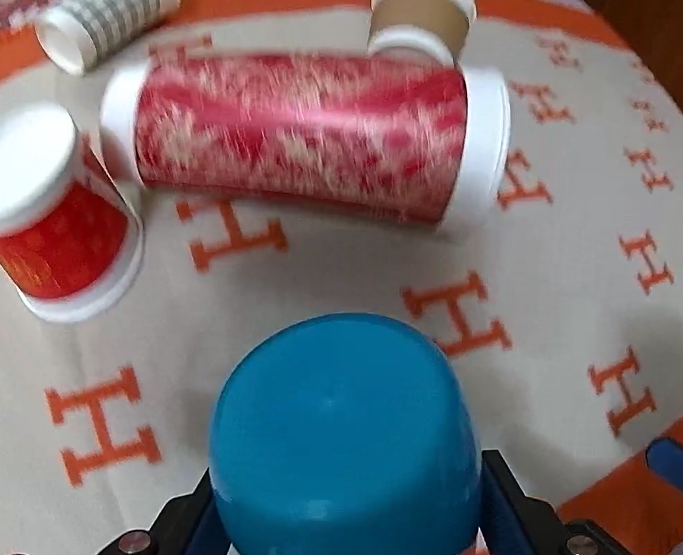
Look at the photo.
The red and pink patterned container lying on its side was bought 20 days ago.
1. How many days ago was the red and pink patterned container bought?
20 days ago.
2. Where along the depth axis is the small red cup seen at column 53, row 219, counting from the camera?
13.1 centimeters
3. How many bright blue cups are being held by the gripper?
Just one.
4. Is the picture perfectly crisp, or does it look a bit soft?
The picture looks a bit soft and grainy rather than perfectly crisp.
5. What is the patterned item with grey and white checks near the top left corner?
It looks like a cup lying on its side.
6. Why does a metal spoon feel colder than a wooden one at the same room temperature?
Metal conducts heat away from your hand faster than wood does.
7. Tell me how far into the scene the blue cup seen at column 349, row 471 sits, measured from the camera.
7.7 centimeters
8. Based on this photo, what's the distance between the large red cup seen at column 298, row 136 and the checked cup seen at column 113, row 6?
19.1 centimeters
